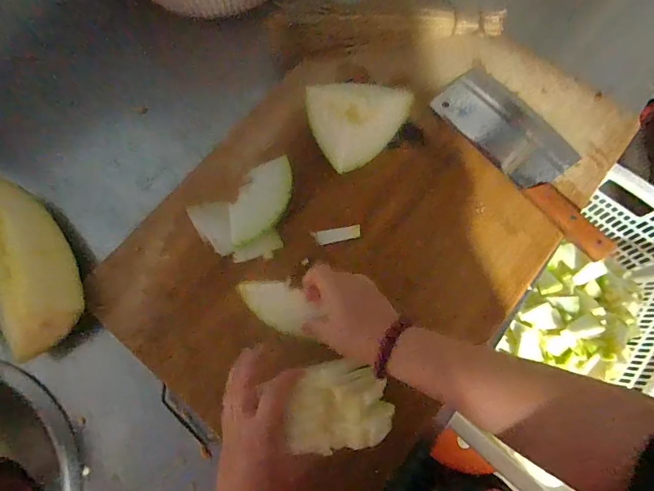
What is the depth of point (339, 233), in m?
0.506
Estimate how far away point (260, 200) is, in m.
0.506
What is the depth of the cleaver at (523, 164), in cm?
52.5
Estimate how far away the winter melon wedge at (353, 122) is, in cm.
50.5
